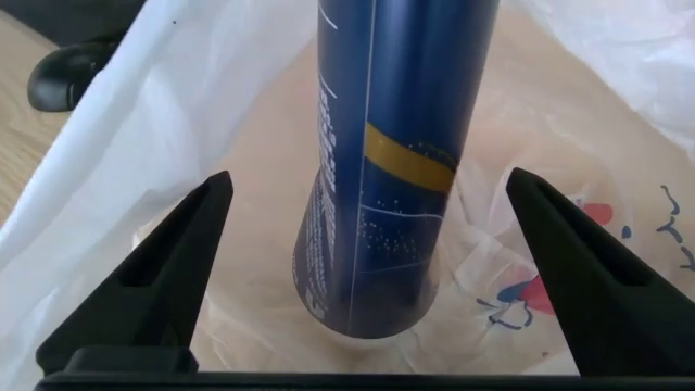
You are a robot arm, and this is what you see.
What depth does the camera see the surface at (501, 282) at?
(1) 7 cm
(2) 15 cm
(2)
Could you tell me how far apart the surface at (538, 327) and the surface at (324, 340) really are?
(1) 8 cm
(2) 16 cm
(1)
Which is further off, the surface at (351, 350) or the surface at (590, 292)?
(1) the surface at (351, 350)
(2) the surface at (590, 292)
(1)
Let me know the depth of the surface at (541, 361).
(1) 13 cm
(2) 52 cm
(3) 26 cm
(1)
If you measured straight from the surface at (501, 282) to the surface at (590, 292) with a ruler, what would you get?
(1) 34 cm
(2) 71 cm
(3) 16 cm
(4) 8 cm
(4)
For this image, determine the depth of the surface at (538, 327).
(1) 14 cm
(2) 7 cm
(1)
